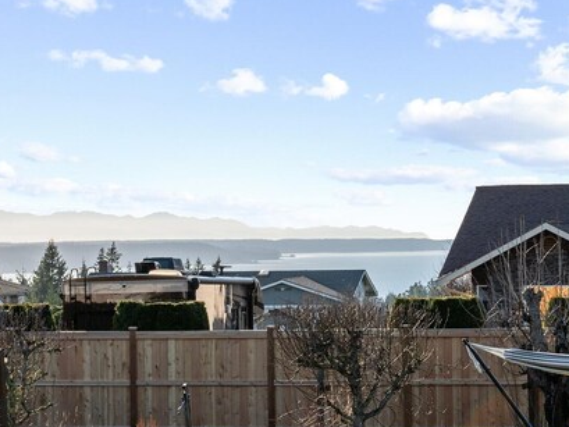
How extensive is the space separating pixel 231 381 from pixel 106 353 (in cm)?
215

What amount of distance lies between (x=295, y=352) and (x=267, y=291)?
34594 mm

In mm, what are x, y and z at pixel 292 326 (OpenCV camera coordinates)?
(116, 1568, 13595)

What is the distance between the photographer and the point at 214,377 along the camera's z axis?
50.8 feet

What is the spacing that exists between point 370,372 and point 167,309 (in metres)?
4.41

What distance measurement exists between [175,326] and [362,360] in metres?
4.33

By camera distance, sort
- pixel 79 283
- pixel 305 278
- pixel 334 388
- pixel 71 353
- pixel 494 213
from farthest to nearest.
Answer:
pixel 305 278 > pixel 494 213 > pixel 79 283 > pixel 71 353 > pixel 334 388

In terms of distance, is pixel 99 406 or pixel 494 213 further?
pixel 494 213

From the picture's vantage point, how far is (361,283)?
51.0 metres

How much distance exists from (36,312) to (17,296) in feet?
78.2

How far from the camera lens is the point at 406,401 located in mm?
14575

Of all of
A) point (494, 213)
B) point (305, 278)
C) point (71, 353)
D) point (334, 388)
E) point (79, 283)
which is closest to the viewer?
point (334, 388)

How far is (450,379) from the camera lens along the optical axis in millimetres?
14694

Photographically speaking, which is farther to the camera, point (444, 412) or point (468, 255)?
point (468, 255)

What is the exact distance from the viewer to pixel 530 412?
1414cm

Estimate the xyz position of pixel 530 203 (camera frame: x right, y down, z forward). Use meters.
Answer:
(6.24, -0.25, 24.68)

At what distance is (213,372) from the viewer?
1549 centimetres

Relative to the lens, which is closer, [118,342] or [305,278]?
[118,342]

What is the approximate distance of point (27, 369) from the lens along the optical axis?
14388 millimetres

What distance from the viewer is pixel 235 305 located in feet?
81.7

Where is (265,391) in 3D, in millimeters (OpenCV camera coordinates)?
(-305, 2781, 15245)

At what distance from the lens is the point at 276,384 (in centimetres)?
1512

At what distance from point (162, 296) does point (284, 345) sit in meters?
7.32
